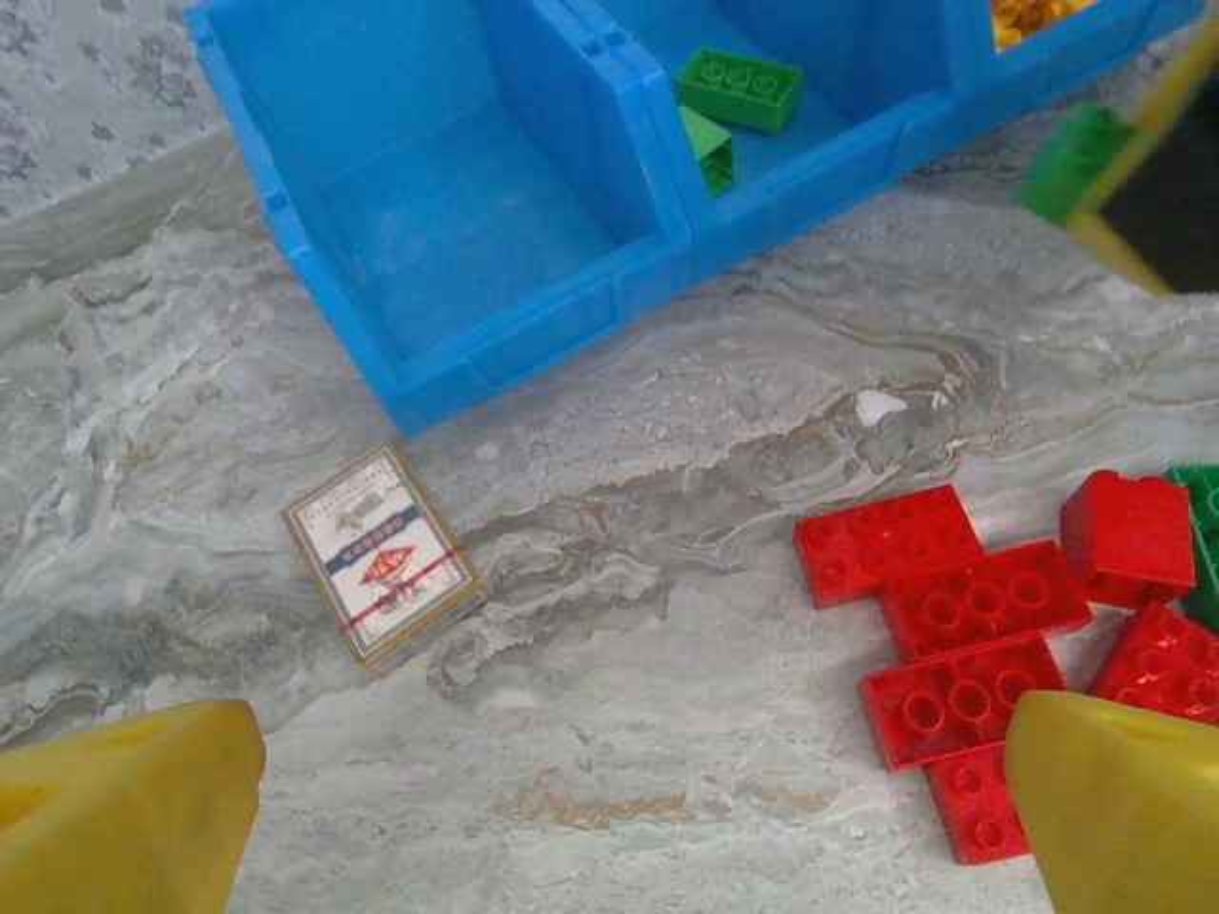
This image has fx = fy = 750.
Input: Slicing the image top to bottom at a point between the smaller green brick at [738, 90] and the small printed card at [387, 560], would the small printed card at [387, 560] be in the right or left half?
A) right
B) left
Output: B)
Input: After a vertical flip of this frame, where would the small printed card at [387, 560] appear: left or right?
A) left
B) right
Output: A)
